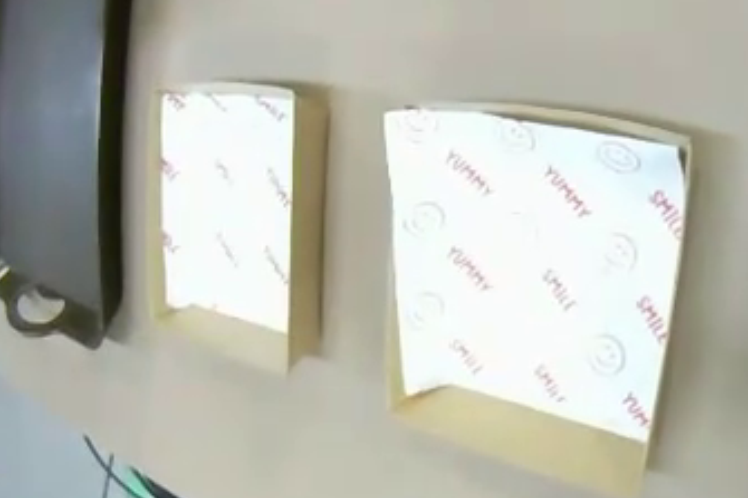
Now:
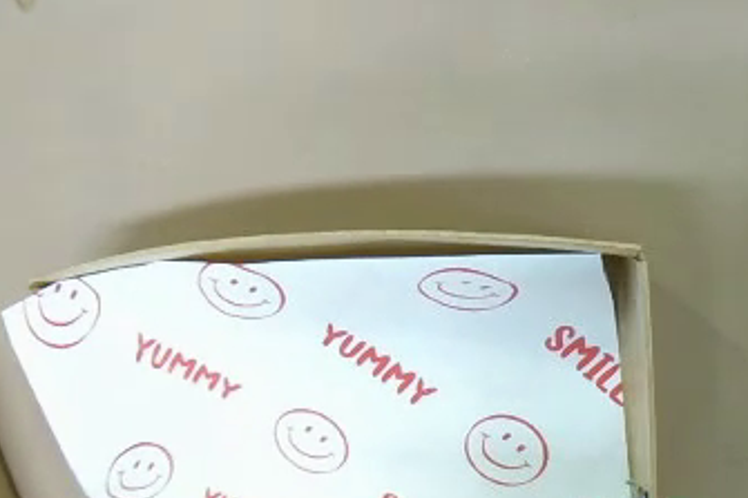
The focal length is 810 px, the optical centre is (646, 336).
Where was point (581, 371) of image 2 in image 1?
[662, 217]
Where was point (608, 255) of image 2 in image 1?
[680, 149]
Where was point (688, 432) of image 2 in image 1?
[708, 263]
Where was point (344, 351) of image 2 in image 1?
[553, 182]
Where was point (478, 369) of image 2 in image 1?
[614, 204]
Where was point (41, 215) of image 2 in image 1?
[409, 81]
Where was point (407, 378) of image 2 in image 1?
[579, 203]
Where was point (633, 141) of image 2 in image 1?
[711, 107]
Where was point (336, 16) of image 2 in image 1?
[592, 22]
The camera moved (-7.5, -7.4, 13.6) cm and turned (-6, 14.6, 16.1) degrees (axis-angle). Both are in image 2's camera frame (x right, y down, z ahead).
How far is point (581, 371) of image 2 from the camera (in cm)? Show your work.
Same point in image 1: (662, 217)
Lens distortion: small
Without the rotation = (662, 217) rotated by (6, -14.6, -16.1) degrees = (404, 154)
Parallax in y = 154 − 371 = -217 px
Pixels from centre = 154 − 336 = -182 px
Depth = (focal length × move down − pixels from centre × move ahead) / parallax = (810 × (-7.4) − (-182) × 13.6) / (-217) = (-5994 − (-2475.2)) / (-217) = -3518.8 / (-217) = 16.2 cm
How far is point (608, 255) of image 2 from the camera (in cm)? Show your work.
Same point in image 1: (680, 149)
Lens distortion: small
Without the rotation = (680, 149) rotated by (6, -14.6, -16.1) degrees = (401, 78)
Parallax in x = 401 − 608 = -207 px
Pixels from centre = 401 − 646 = -245 px
Depth = (focal length × move right − pixels from centre × move ahead) / parallax = (810 × (-7.5) − (-245) × 13.6) / (-207) = (-6075 − (-3332)) / (-207) = -2743 / (-207) = 13.3 cm
